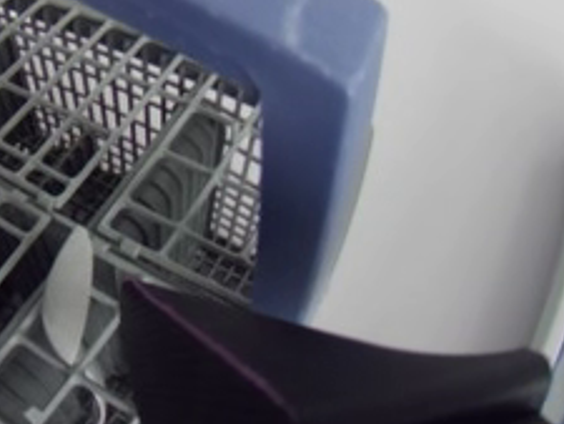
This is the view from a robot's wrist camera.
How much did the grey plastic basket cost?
I can't tell its price from the photo.
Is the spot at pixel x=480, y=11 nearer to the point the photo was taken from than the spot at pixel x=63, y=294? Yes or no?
No
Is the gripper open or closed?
I can't tell for sure, because the gripper's jaws aren't clearly visible in the photo.
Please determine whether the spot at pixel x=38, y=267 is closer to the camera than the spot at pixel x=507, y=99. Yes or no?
Yes
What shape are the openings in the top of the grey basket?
They are mostly rectangular, forming a grid.
